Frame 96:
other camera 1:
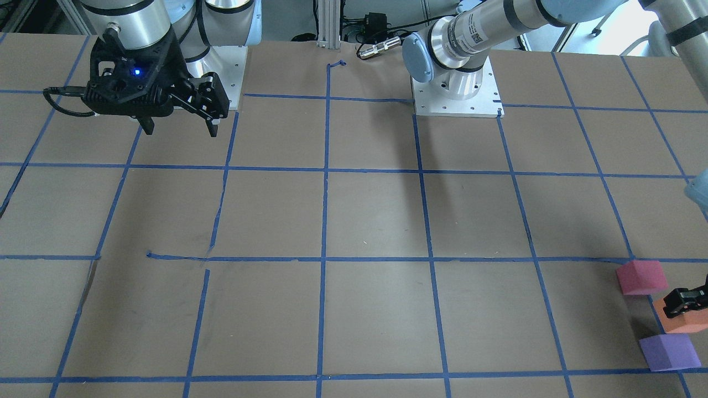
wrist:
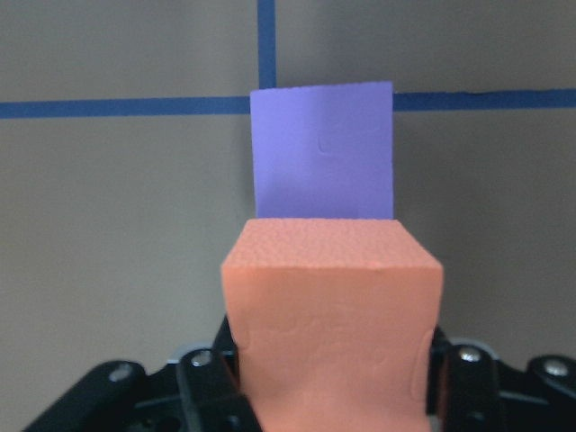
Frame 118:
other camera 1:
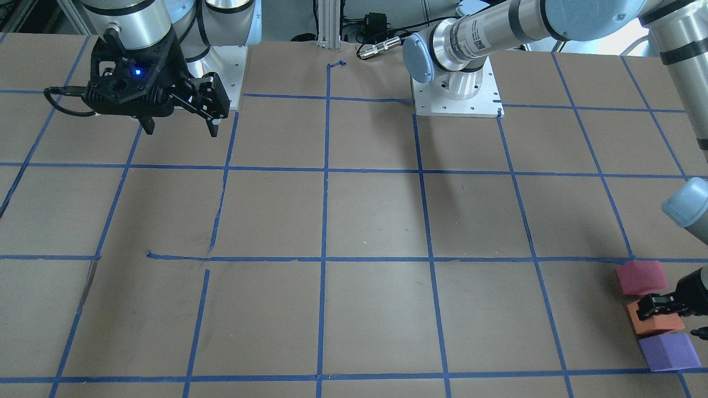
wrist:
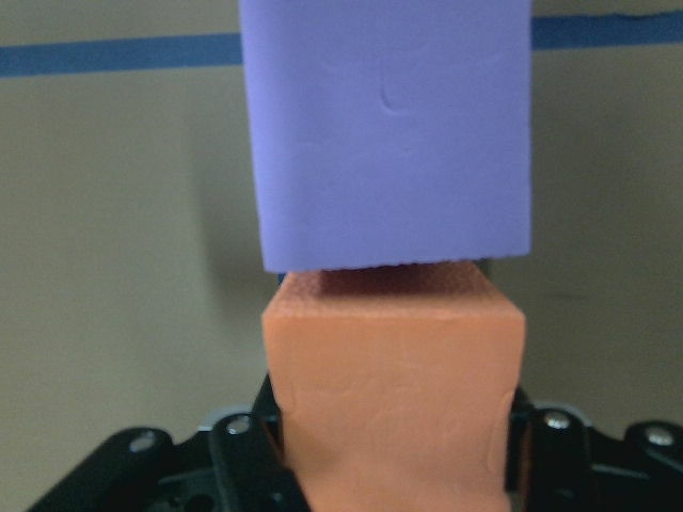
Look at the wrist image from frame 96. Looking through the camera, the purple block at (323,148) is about 0.169 m away.
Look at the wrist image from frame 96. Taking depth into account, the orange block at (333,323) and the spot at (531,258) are 0.168 m apart.
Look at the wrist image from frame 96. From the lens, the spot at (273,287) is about 0.116 m away.
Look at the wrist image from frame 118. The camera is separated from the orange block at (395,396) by 0.114 m.
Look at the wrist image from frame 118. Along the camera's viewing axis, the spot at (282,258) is 0.101 m out.
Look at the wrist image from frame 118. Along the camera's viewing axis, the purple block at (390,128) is 0.097 m out.
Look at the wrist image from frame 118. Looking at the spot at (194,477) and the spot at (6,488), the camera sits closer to the spot at (194,477).
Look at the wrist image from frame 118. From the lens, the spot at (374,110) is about 0.096 m away.
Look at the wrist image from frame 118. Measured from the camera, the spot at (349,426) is 0.117 m away.
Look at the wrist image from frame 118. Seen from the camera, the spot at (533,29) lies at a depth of 0.159 m.
